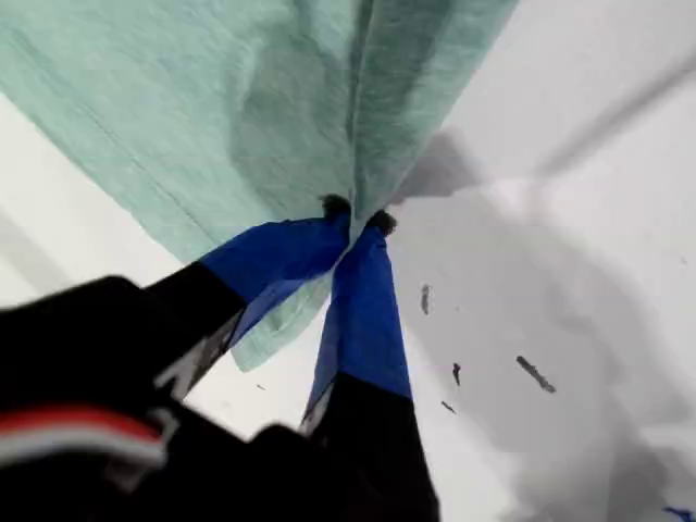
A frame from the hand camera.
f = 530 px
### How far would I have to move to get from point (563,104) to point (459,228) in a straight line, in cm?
about 4.3 centimeters

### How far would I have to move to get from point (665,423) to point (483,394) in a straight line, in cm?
about 5.4 centimeters

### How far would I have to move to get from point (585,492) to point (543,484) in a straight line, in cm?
about 1.4 centimeters

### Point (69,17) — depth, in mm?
about 165 millimeters

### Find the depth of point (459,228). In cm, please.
about 15.2 centimeters

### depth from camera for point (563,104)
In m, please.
about 0.122 meters

